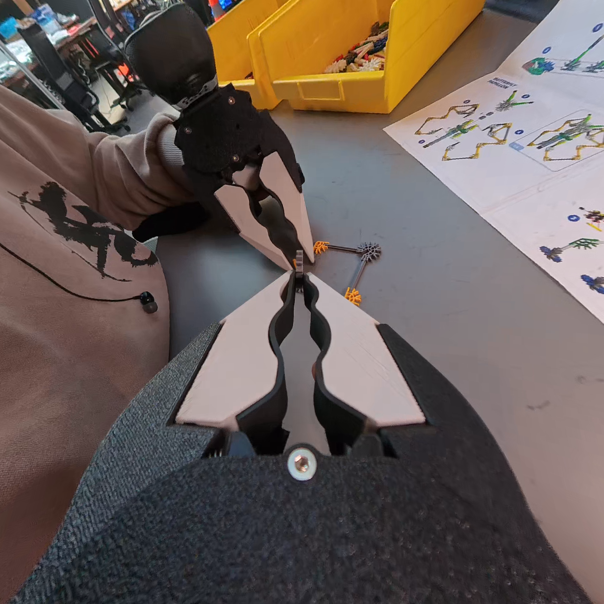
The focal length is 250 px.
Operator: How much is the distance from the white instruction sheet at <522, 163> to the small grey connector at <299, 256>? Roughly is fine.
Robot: The direct distance between the white instruction sheet at <522, 163> and the small grey connector at <299, 256> works out to 24 cm.
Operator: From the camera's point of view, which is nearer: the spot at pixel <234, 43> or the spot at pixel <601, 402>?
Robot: Between the spot at pixel <234, 43> and the spot at pixel <601, 402>, the one more in the foreground is the spot at pixel <601, 402>.
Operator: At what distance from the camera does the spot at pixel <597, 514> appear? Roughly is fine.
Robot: The depth of the spot at pixel <597, 514> is 12 cm.
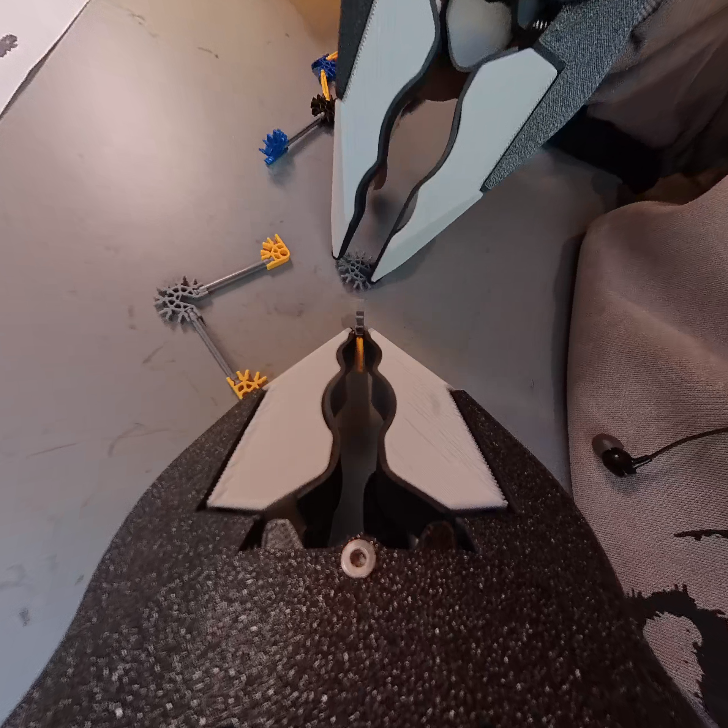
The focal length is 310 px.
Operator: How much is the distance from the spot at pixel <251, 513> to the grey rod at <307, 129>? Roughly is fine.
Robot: The direct distance between the spot at pixel <251, 513> and the grey rod at <307, 129> works out to 21 cm.
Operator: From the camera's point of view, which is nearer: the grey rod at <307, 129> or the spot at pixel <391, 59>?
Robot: Between the grey rod at <307, 129> and the spot at pixel <391, 59>, the one more in the foreground is the spot at pixel <391, 59>.
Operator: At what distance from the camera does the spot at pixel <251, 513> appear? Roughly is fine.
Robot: The depth of the spot at pixel <251, 513> is 6 cm.
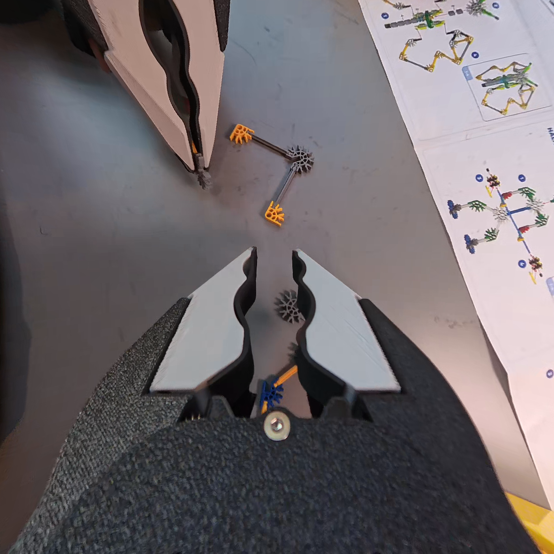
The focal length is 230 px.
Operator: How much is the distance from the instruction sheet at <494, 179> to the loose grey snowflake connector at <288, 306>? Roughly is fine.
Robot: The direct distance between the instruction sheet at <494, 179> and the loose grey snowflake connector at <288, 306> works out to 20 cm.
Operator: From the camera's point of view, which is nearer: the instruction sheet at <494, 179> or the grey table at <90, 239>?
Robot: Between the instruction sheet at <494, 179> and the grey table at <90, 239>, the one more in the foreground is the grey table.
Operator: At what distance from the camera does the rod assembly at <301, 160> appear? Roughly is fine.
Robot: The depth of the rod assembly at <301, 160> is 18 cm.
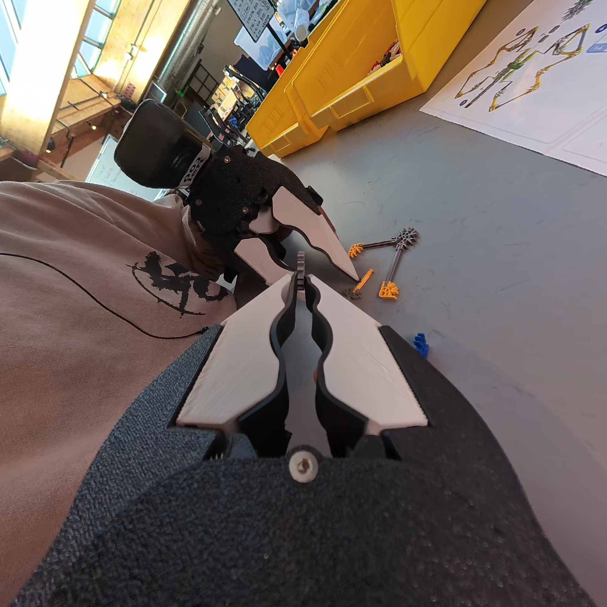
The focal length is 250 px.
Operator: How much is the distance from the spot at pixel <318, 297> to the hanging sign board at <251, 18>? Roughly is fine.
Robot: The direct distance between the spot at pixel <318, 297> and the hanging sign board at <251, 18> works out to 251 cm.
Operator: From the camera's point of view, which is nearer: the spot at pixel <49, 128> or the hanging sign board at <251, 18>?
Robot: Between the spot at pixel <49, 128> and the hanging sign board at <251, 18>, the one more in the foreground is the hanging sign board at <251, 18>.
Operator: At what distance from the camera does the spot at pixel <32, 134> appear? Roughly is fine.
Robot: The depth of the spot at pixel <32, 134> is 408 cm.
